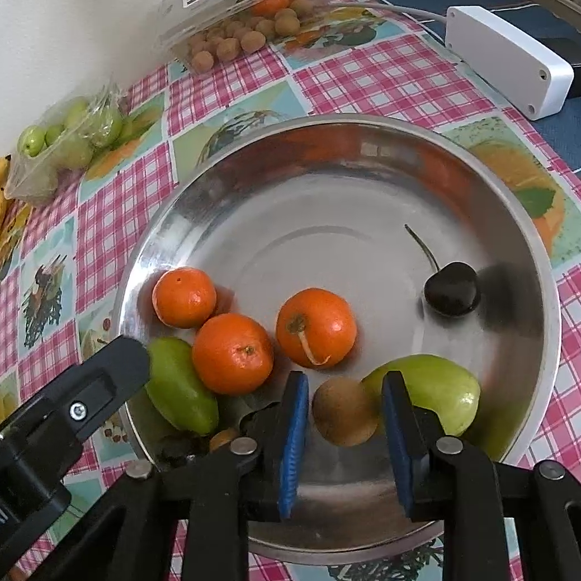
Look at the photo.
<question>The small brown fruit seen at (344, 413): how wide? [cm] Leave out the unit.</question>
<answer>2.3</answer>
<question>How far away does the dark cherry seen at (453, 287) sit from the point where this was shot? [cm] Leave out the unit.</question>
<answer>14.9</answer>
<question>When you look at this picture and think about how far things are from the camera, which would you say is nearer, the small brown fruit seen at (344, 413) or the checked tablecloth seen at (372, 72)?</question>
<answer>small brown fruit</answer>
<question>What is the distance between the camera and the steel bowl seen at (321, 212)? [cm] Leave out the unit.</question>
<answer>19.7</answer>
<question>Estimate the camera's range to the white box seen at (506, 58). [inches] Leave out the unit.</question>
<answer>7.0</answer>
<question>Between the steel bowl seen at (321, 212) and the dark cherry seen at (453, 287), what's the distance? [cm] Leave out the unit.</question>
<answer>9.0</answer>
